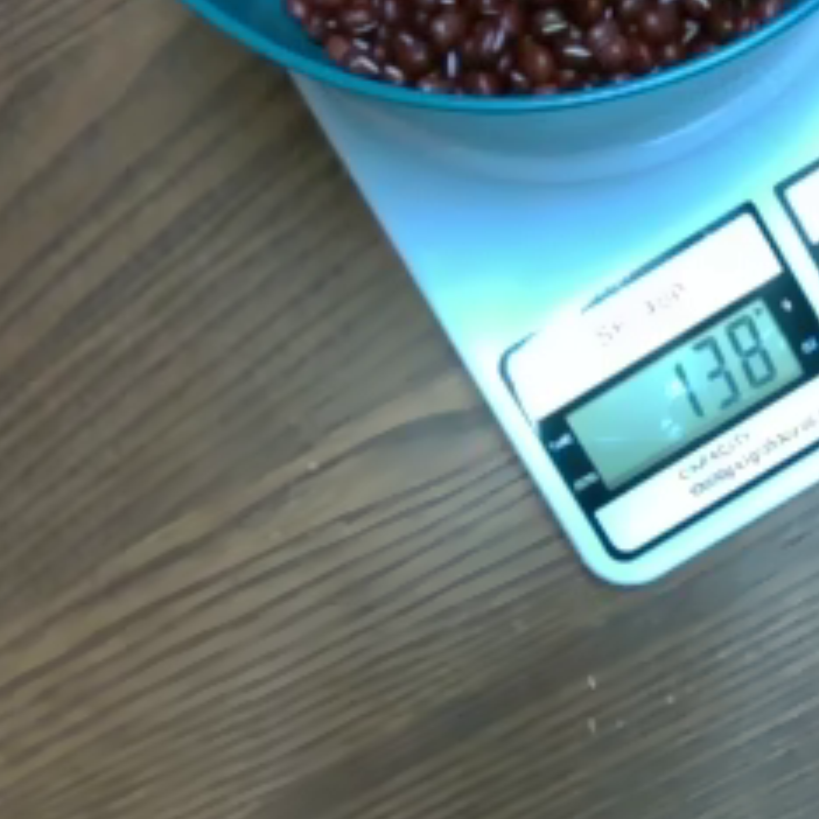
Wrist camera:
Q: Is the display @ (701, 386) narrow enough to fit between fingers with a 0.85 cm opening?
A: no
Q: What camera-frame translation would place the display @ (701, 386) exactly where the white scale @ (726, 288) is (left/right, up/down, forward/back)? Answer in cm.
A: 0.5 cm to the right, 2.2 cm up, 0.3 cm back
